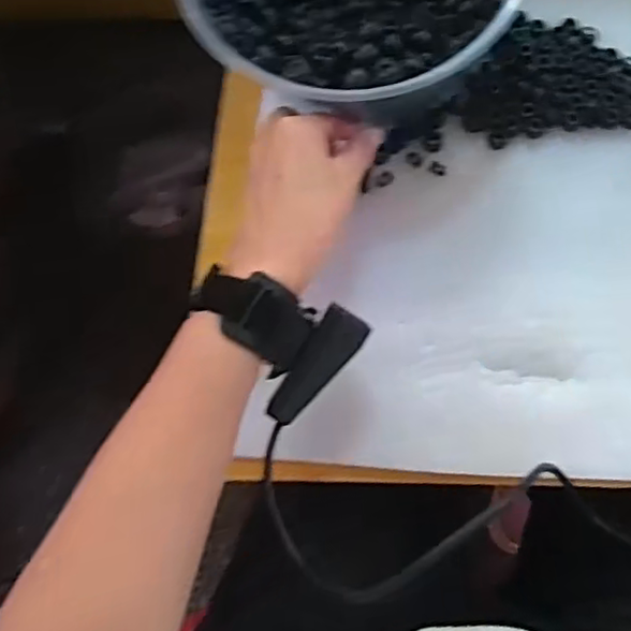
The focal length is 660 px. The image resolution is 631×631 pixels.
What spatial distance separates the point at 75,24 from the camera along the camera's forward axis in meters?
1.46

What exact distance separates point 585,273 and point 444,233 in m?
0.10

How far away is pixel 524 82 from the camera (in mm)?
468

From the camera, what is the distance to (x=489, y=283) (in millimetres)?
456

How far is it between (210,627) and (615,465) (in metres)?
0.29

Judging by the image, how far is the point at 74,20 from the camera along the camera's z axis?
4.765 feet

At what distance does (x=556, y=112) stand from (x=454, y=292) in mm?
160

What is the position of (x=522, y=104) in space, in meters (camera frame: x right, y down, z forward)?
(0.157, -0.159, 0.461)

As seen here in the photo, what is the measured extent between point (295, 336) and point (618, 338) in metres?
0.22

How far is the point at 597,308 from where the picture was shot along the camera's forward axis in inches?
17.20

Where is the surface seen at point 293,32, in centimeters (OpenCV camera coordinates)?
(-1.5, -20.3, 45.0)

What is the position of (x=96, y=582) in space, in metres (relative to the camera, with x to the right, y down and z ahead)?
(-0.088, 0.106, 0.337)

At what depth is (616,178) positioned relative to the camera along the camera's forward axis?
445mm

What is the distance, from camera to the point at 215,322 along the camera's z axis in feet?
1.22

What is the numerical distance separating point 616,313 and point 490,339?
0.09 metres

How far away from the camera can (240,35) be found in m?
0.44

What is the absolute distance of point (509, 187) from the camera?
18.16 inches
